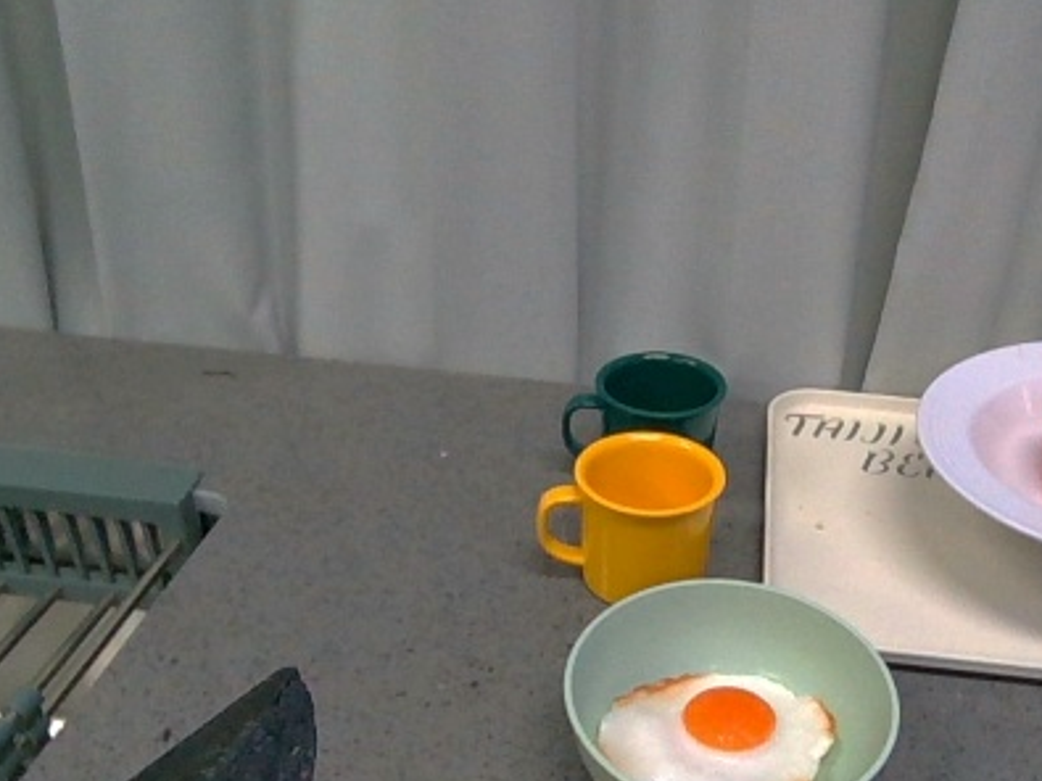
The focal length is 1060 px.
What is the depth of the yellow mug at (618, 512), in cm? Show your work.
Actual span: about 8.9 cm
Endpoints: (540, 494), (710, 533)
Apparent span = sqrt((710 - 540)^2 + (533 - 494)^2) = 174 px
Depth = focal length * actual span / apparent span = 1060 * 8.9 / 174 = 54.2 cm
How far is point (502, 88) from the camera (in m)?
0.651
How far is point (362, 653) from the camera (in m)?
0.517
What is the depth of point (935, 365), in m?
0.724
